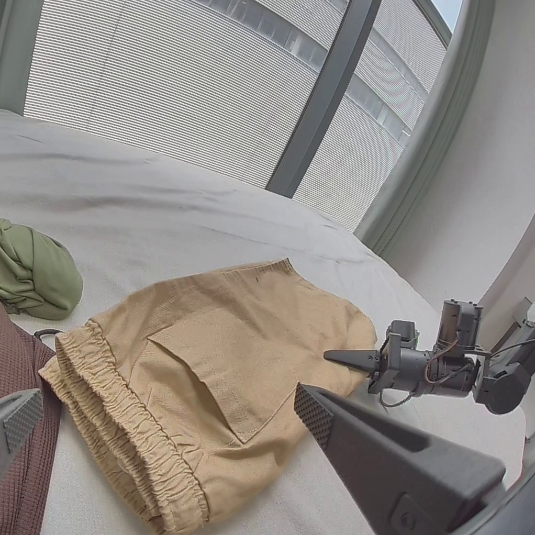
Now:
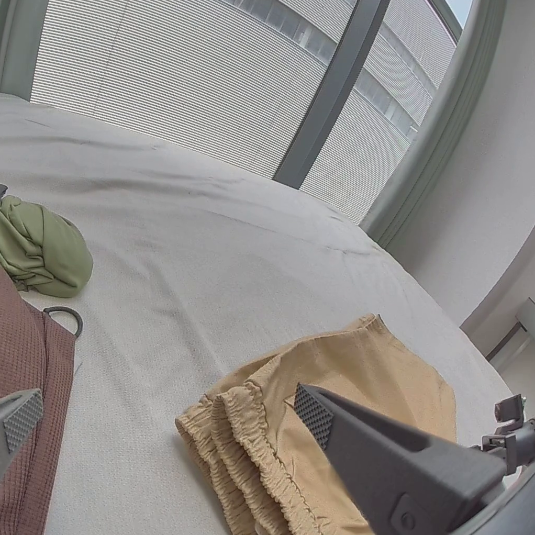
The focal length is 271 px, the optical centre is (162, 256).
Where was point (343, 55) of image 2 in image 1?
[334, 61]
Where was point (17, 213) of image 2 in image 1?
[7, 237]
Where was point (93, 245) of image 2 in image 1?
[84, 265]
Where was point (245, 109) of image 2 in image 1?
[237, 118]
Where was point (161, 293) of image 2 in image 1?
hidden
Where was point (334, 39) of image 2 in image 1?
[325, 46]
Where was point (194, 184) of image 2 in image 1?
[187, 196]
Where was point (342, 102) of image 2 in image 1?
[333, 109]
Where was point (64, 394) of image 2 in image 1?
[54, 416]
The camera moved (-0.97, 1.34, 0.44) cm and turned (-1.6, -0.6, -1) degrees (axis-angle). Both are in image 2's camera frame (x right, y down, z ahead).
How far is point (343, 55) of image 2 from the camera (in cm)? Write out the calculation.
Match in image 1: (334, 61)
Lens distortion: too large to triangulate
Estimated depth ≈ 103.3 cm
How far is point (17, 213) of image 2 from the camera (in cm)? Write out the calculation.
Match in image 1: (7, 237)
Lens distortion: too large to triangulate
Estimated depth ≈ 23.9 cm
